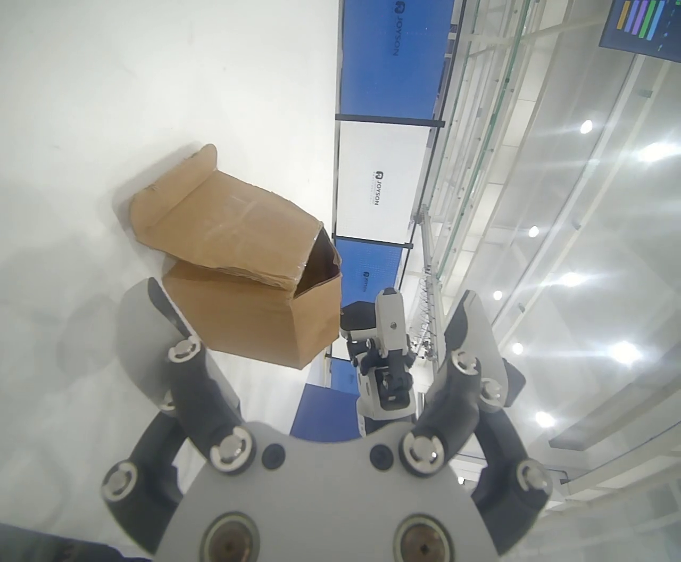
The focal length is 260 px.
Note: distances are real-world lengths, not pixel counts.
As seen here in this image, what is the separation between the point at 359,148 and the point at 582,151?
3609 millimetres

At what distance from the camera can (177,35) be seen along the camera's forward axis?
12.3 cm

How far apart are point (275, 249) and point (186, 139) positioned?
0.09 m

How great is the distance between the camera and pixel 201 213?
0.14 m

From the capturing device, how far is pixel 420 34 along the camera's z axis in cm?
214.6

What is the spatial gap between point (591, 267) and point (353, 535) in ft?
19.19

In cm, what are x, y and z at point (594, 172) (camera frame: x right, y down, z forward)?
(396.7, -163.2, 352.2)

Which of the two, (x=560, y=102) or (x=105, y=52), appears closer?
(x=105, y=52)

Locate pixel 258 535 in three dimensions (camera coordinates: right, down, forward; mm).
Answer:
(-15, 53, 49)

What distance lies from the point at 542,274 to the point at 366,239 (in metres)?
3.44

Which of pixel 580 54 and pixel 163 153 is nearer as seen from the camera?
pixel 163 153

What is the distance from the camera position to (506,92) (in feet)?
14.60

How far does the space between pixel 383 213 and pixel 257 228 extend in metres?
3.26

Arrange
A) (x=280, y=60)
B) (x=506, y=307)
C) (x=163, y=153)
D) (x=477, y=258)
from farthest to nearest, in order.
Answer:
1. (x=477, y=258)
2. (x=506, y=307)
3. (x=280, y=60)
4. (x=163, y=153)

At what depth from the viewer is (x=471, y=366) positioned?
8.1 cm

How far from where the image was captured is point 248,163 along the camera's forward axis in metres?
0.22

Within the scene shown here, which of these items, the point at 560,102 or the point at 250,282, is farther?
the point at 560,102

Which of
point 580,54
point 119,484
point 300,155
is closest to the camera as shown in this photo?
point 119,484

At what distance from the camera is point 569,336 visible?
4574mm

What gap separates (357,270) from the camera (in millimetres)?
3851

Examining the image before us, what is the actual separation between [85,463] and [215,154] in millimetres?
183

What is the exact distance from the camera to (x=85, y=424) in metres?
0.11

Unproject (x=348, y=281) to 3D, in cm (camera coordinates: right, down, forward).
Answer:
(27.4, 0.7, 402.1)
